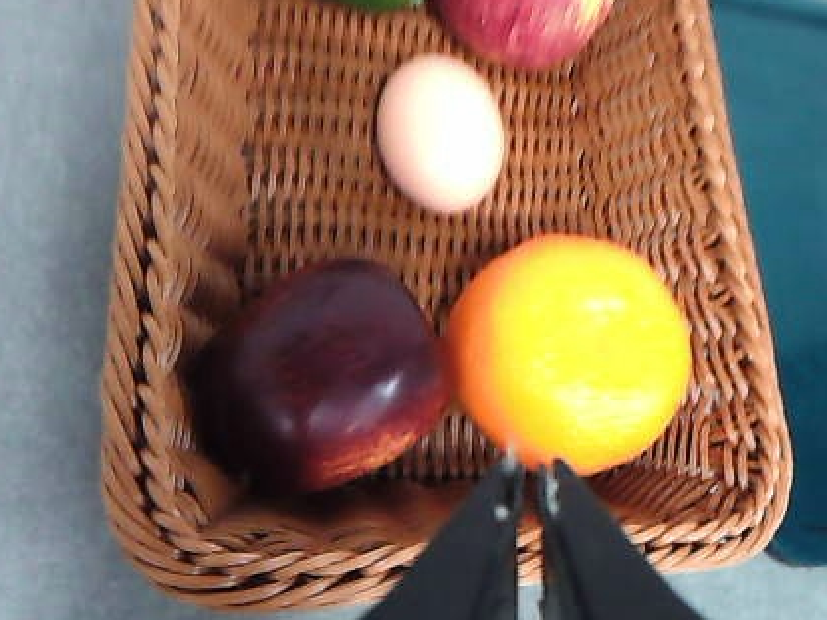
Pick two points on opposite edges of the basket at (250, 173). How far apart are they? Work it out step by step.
Physical size ≈ 19.5 cm
Edges: (119, 204), (740, 204)
Size in the image = 740 - 119 = 621 px
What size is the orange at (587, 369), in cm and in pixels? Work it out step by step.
Physical size ≈ 7.3 cm
Edges: (485, 267), (655, 437)
Size in the image = √((655 - 485)² + (437 - 267)²) = 240 px
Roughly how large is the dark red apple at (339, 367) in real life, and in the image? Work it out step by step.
Physical size ≈ 6.8 cm
Edges: (209, 448), (424, 316)
Size in the image = √((424 - 209)² + (448 - 316)²) = 252 px
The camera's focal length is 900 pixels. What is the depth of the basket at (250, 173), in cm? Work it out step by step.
Depth = focal length × physical size / size in the image = 900 × 19.5 / 621 = 28.3 cm
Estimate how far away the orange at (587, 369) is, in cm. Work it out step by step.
Depth = focal length × physical size / size in the image = 900 × 7.3 / 240 = 27.4 cm
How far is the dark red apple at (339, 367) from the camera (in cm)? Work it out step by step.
Depth = focal length × physical size / size in the image = 900 × 6.8 / 252 = 24.3 cm
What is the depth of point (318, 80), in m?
0.330
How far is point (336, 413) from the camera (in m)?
0.233
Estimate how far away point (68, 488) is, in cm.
26.4
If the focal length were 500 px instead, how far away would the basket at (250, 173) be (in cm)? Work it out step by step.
Depth = focal length × physical size / size in the image = 500 × 19.5 / 621 = 15.7 cm
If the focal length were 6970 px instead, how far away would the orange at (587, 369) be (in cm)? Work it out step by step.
Depth = focal length × physical size / size in the image = 6970 × 7.3 / 240 = 212.0 cm
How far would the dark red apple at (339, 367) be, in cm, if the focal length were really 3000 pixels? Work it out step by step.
Depth = focal length × physical size / size in the image = 3000 × 6.8 / 252 = 81.0 cm
